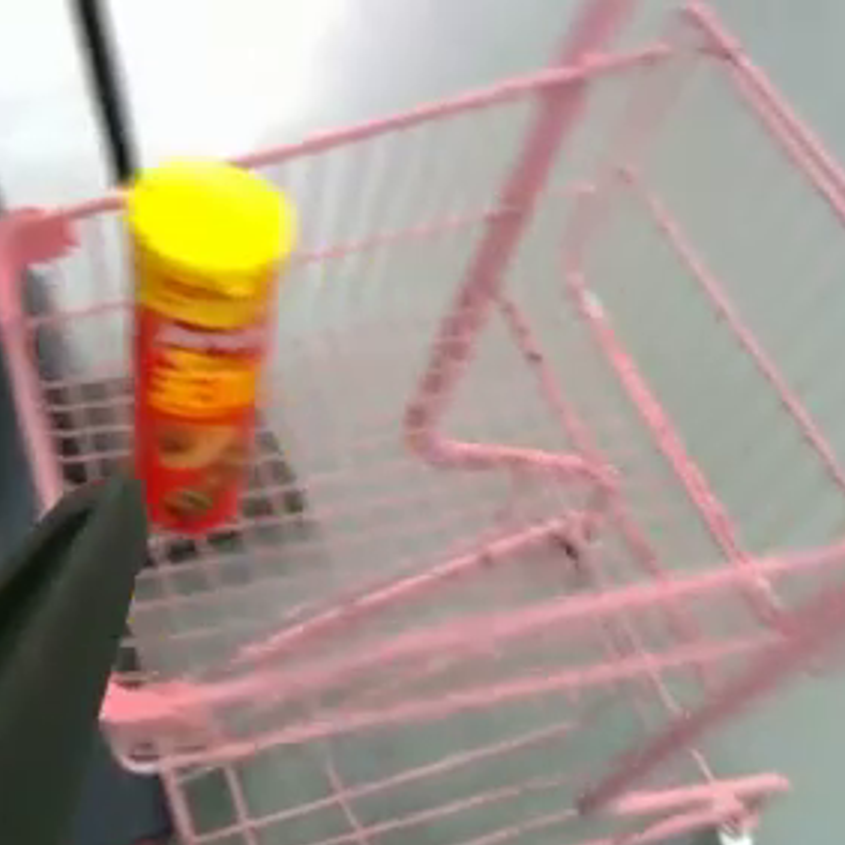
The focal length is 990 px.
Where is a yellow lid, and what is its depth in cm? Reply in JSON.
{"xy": [211, 220], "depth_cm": 42.3}
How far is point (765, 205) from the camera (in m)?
1.744
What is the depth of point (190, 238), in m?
0.415
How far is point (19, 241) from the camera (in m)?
0.512
